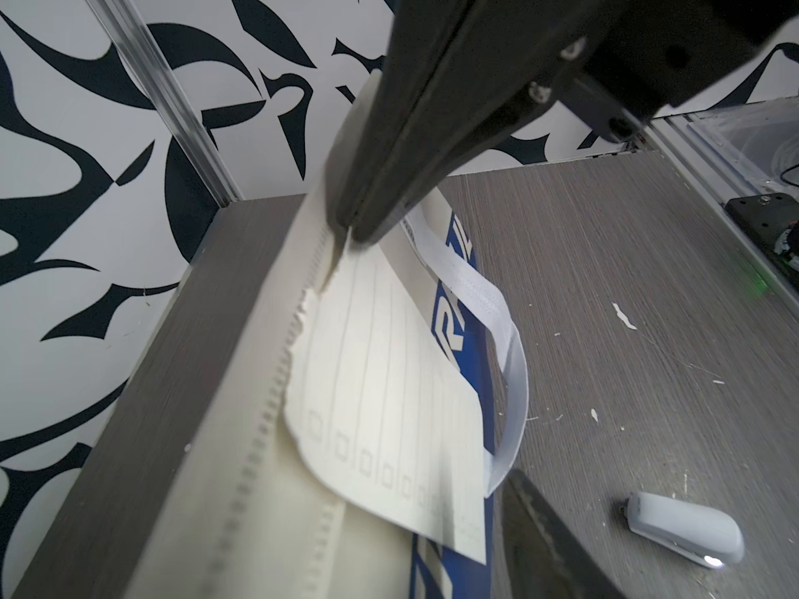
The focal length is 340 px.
[INFO] forward gap from fingertips along the tool axis to the lined receipt: 0.8 cm
[INFO] the white strap handle distance from viewpoint: 16.7 cm
[INFO] the lined receipt offset left or right of the gripper: 0.7 cm to the left
[INFO] TCP correction for the white strap handle: 3.3 cm to the right and 1.4 cm up
[INFO] Wrist-cam up/down from the gripper axis toward the lined receipt: up
